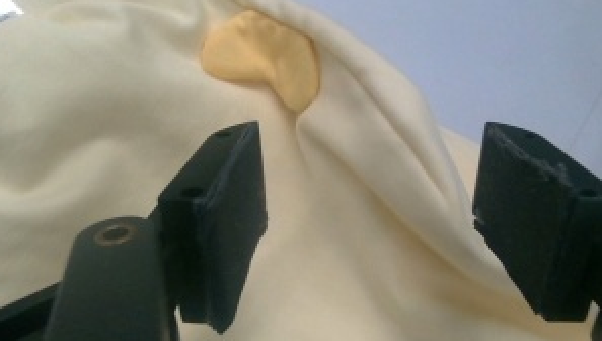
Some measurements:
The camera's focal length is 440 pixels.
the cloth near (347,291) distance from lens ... 16.2 cm
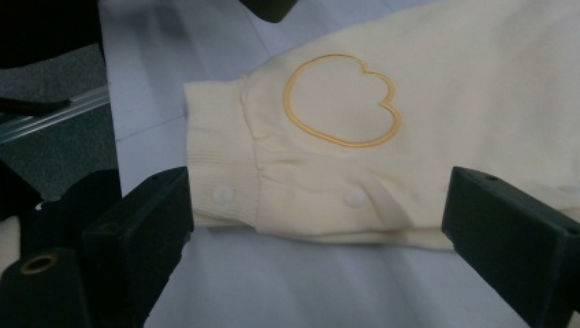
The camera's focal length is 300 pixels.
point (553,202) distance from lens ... 11.5 cm
